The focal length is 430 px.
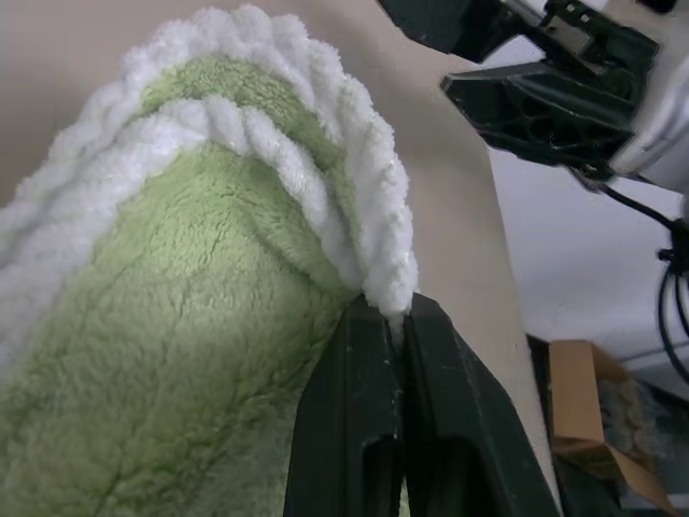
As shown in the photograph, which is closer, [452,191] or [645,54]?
[645,54]

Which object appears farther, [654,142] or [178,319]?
[654,142]

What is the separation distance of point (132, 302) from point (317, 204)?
0.040m

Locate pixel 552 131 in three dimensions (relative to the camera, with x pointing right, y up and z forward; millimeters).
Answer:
(74, 46, 150)

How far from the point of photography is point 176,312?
0.266 ft

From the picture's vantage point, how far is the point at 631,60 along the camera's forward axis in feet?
0.501

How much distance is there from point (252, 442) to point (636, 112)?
0.543 feet

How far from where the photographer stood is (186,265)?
87 millimetres

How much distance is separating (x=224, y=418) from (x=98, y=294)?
0.105 ft

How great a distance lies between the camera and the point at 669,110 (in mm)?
149

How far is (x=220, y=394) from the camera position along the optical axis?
7.9 centimetres

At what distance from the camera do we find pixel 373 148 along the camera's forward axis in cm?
8.3

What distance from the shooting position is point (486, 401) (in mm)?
65

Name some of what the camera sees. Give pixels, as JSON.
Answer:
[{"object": "cardboard box", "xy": [586, 405]}]

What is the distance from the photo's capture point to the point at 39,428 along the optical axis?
68mm

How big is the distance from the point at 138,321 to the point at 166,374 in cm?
1.1

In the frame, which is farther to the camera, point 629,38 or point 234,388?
point 629,38

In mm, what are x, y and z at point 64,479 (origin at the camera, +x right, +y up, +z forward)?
(-44, -35, 66)
